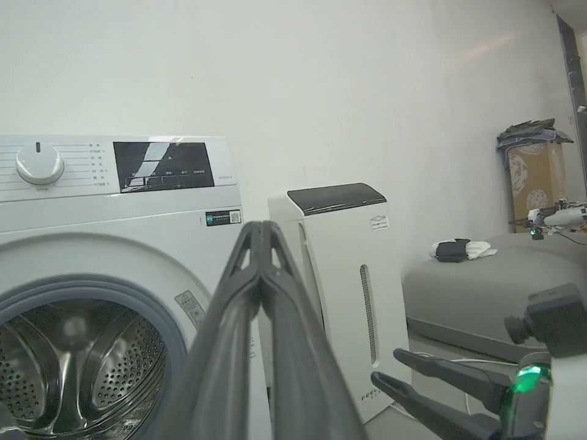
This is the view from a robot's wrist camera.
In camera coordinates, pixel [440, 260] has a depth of 52.9 inches.
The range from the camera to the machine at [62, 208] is 14.9 inches.
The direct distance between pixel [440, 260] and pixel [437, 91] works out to 37.3 inches.
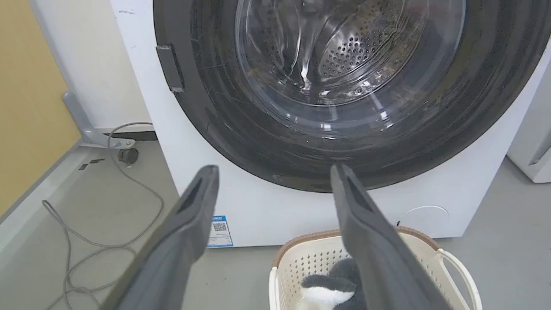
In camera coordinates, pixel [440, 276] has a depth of 18.5 inches.
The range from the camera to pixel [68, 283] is 26.4 inches.
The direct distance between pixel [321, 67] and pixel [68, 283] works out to 29.6 inches.
